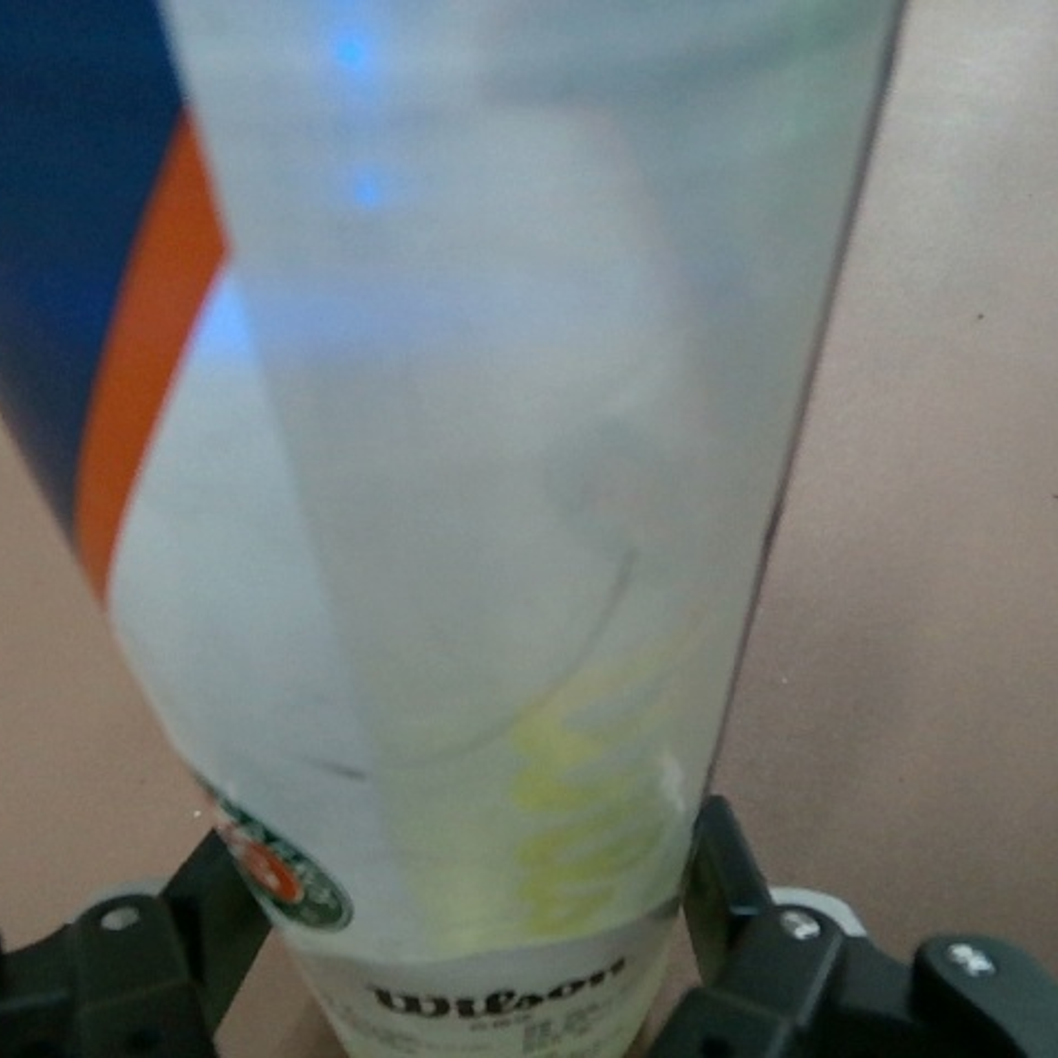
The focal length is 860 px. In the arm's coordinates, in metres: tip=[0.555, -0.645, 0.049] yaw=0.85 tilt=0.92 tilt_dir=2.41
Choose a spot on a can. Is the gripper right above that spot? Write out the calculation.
Can: at (488, 486)
Spot straight below the gripper: (494, 964)
Gap right in the picture ≈ 0.007 m
Gap up in the picture ≈ -0.025 m, after correcting for the viewing angle (in raw pixels, the point is above the landing spot)
Picture right, in the arm's axes = (cos(yaw), sin(yaw)) = (cos(0.85), sin(0.85)) = (0.660, 0.751)
Picture up, in the arm's axes = (-sin(yaw), cos(yaw)) = (-0.751, 0.660)
Move = gap right · picture right + gap up · picture up = 0.007 · (0.660, 0.751) + (-0.025) · (-0.751, 0.660) = (0.023, -0.011) m
Target = tip + move = (0.555, -0.645) + (0.023, -0.011) = (0.578, -0.656) m
Distance to move = √(0.023² + (-0.011)²) = 0.025 m
Lined up (within 0.02 m)? 0.025 ≥ 0.02, so no
